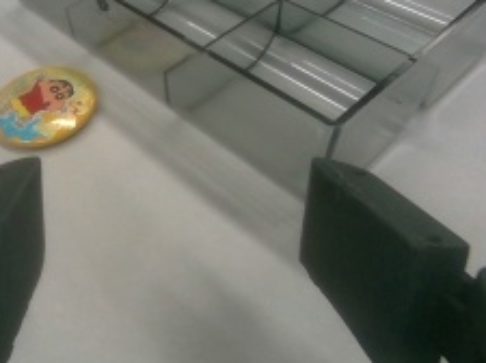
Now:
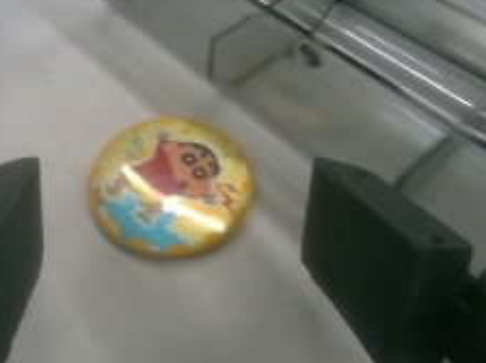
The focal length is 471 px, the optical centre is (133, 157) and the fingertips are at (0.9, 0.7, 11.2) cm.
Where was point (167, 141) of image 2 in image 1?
[42, 80]
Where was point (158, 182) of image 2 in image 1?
[32, 104]
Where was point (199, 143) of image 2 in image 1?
[63, 79]
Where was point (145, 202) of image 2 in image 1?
[22, 115]
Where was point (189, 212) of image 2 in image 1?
[49, 119]
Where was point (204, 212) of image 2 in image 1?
[58, 118]
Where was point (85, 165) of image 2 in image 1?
out of view
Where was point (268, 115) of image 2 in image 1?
[120, 63]
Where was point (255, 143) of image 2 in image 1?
[108, 80]
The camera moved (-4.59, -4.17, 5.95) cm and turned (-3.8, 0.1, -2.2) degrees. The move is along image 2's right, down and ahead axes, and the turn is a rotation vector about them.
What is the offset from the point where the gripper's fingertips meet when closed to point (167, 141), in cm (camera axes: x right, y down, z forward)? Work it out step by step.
In image 1: (42, 80)
Lens distortion: small
Corrected for the turn = (42, 80) rotated by (3.8, -0.1, 2.2) degrees = (44, 44)
Disparity in x = 44 - 167 = -123 px
Pixels from centre = 44 - 133 = -89 px
Depth = (focal length * move right - pixels from centre * move ahead) / disparity = (471 * (-4.59) - (-89) * 5.95) / (-123) = (-2161.89 - (-529.55)) / (-123) = -1632.34 / (-123) = 13.3 cm
Right of the camera = (x - centre x) * depth / focal length = (167 - 133) * 13.3 / 471 = 1.0 cm
Down from the camera = (y - centre y) * depth / focal length = (141 - 157) * 13.3 / 471 = -0.5 cm
Offset = (right, down, depth) - fingertips = (1.0, -0.5, 13.3) - (0.9, 0.7, 11.2) = (0.1, -1.2, 2.1) cm
Between the fingers? no
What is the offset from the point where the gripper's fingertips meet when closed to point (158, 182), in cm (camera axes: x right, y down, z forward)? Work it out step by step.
In image 1: (32, 104)
Lens distortion: small
Corrected for the turn = (32, 104) rotated by (3.8, -0.1, 2.2) degrees = (33, 68)
Disparity in x = 33 - 158 = -125 px
Pixels from centre = 33 - 133 = -100 px
Depth = (focal length * move right - pixels from centre * move ahead) / disparity = (471 * (-4.59) - (-100) * 5.95) / (-125) = (-2161.89 - (-595)) / (-125) = -1566.89 / (-125) = 12.5 cm
Right of the camera = (x - centre x) * depth / focal length = (158 - 133) * 12.5 / 471 = 0.7 cm
Down from the camera = (y - centre y) * depth / focal length = (182 - 157) * 12.5 / 471 = 0.7 cm
Offset = (right, down, depth) - fingertips = (0.7, 0.7, 12.5) - (0.9, 0.7, 11.2) = (-0.2, 0.0, 1.3) cm
Between the fingers? maybe
